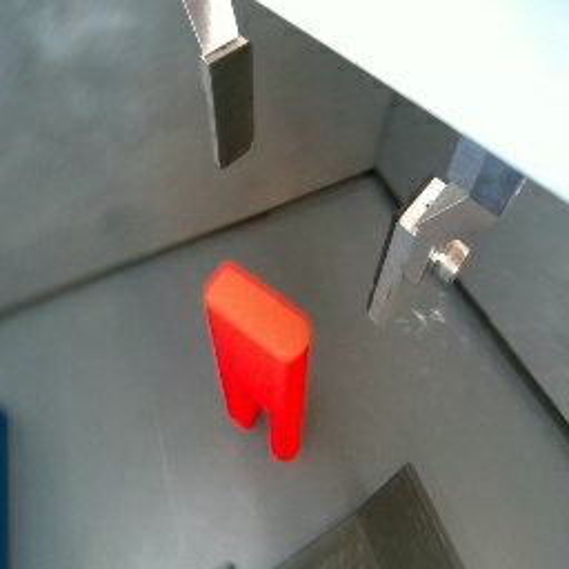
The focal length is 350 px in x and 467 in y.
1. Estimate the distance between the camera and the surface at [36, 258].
277 mm
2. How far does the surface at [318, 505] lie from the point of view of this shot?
212 mm
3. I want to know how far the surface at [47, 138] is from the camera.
270 mm
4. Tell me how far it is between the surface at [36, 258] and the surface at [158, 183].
106 mm
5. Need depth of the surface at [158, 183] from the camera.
297 mm
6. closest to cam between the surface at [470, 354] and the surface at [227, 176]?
the surface at [470, 354]
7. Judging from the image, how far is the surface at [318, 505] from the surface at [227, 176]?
214 mm
